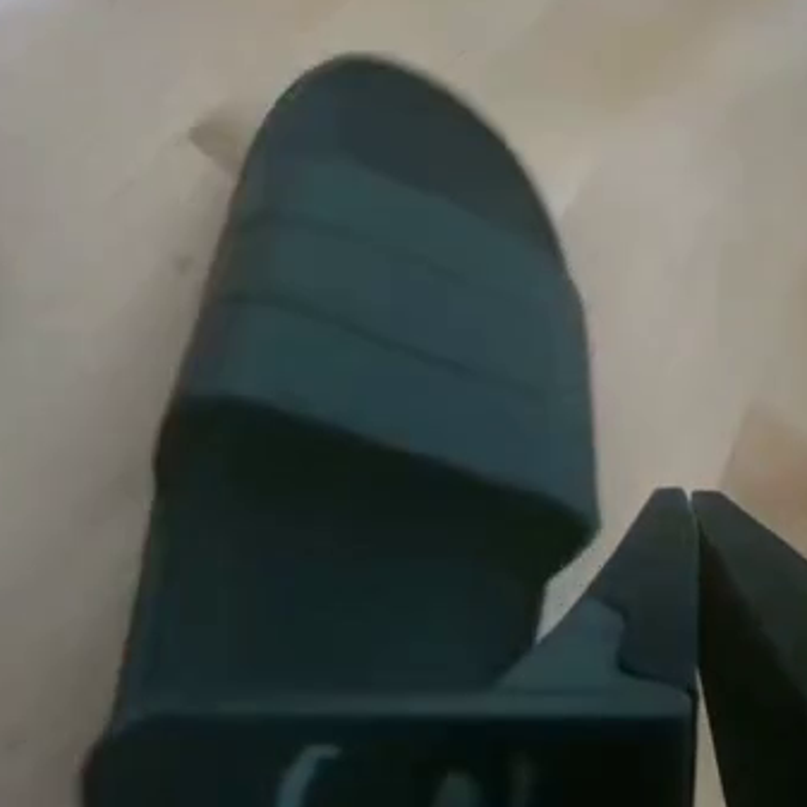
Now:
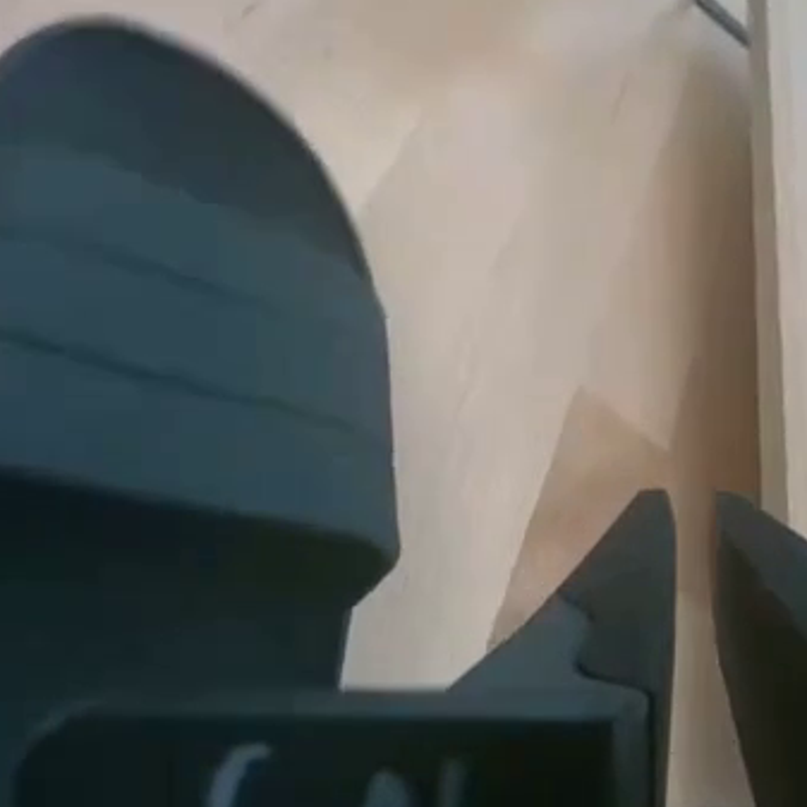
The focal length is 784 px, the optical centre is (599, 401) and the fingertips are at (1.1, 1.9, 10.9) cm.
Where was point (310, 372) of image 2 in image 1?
[521, 349]
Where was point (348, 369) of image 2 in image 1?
[554, 350]
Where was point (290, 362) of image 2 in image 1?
[505, 339]
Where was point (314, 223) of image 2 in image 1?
[530, 221]
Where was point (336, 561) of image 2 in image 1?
[537, 525]
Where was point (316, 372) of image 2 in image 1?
[526, 349]
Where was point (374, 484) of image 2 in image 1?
[573, 458]
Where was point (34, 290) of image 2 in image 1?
[317, 271]
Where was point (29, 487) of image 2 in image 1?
[309, 433]
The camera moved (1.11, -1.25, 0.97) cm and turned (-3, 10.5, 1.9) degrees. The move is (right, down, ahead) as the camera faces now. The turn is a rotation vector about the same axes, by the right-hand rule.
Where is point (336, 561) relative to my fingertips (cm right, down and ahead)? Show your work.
Same point in image 1: (537, 525)
Lens distortion: small
Without the rotation = (537, 525) rotated by (3, -10.5, -1.9) degrees = (393, 491)
Disparity in y = 491 - 561 = -70 px
Pixels from centre = 491 - 401 = 90 px
Depth = (focal length × move down - pixels from centre × move ahead) / disparity = (784 × (-1.25) - 90 × 0.97) / (-70) = (-980 - 87.3) / (-70) = -1067.3 / (-70) = 15.2 cm
Right of the camera = (x - centre x) × depth / focal length = (336 - 599) × 15.2 / 784 = -5.1 cm
Down from the camera = (y - centre y) × depth / focal length = (561 - 401) × 15.2 / 784 = 3.1 cm
Offset = (right, down, depth) - fingertips = (-5.1, 3.1, 15.2) - (1.1, 1.9, 10.9) = (-6.2, 1.2, 4.3) cm
Between the fingers? no
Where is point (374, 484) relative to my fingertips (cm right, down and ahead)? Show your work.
Same point in image 1: (573, 458)
Lens distortion: small
Without the rotation = (573, 458) rotated by (3, -10.5, -1.9) degrees = (428, 421)
Disparity in y = 421 - 484 = -63 px
Pixels from centre = 421 - 401 = 20 px
Depth = (focal length × move down - pixels from centre × move ahead) / disparity = (784 × (-1.25) - 20 × 0.97) / (-63) = (-980 - 19.4) / (-63) = -999.4 / (-63) = 15.9 cm
Right of the camera = (x - centre x) × depth / focal length = (374 - 599) × 15.9 / 784 = -4.6 cm
Down from the camera = (y - centre y) × depth / focal length = (484 - 401) × 15.9 / 784 = 1.7 cm
Offset = (right, down, depth) - fingertips = (-4.6, 1.7, 15.9) - (1.1, 1.9, 10.9) = (-5.7, -0.2, 5.0) cm
Between the fingers? no
